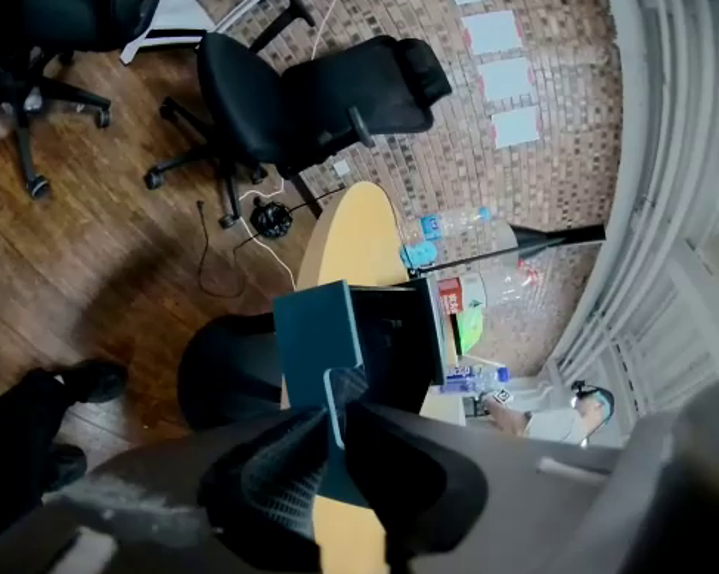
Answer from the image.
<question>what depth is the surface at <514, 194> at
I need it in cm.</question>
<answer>Approx. 136.2 centimetres</answer>
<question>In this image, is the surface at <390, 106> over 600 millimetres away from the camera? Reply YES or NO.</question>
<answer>YES</answer>
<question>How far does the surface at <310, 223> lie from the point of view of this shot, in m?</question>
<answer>Approx. 1.607 metres</answer>
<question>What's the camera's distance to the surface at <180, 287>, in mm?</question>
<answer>Approx. 662 millimetres</answer>
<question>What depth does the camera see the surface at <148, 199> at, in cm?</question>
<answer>Approx. 55.9 centimetres</answer>
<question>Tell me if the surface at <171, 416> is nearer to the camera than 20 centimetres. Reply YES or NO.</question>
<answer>NO</answer>
